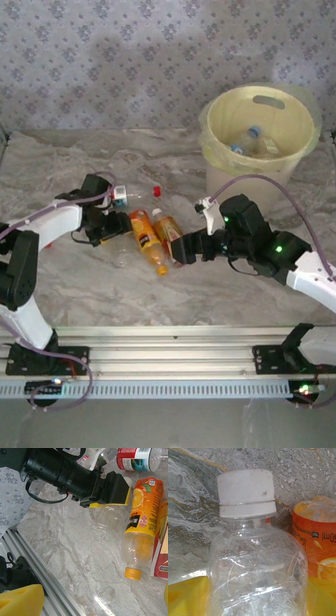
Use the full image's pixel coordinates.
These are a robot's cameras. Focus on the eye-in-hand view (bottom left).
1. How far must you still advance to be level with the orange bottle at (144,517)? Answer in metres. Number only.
0.184
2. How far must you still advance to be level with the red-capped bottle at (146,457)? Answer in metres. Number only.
0.289
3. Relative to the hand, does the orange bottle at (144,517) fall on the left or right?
right
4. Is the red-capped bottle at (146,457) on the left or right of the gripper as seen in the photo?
right
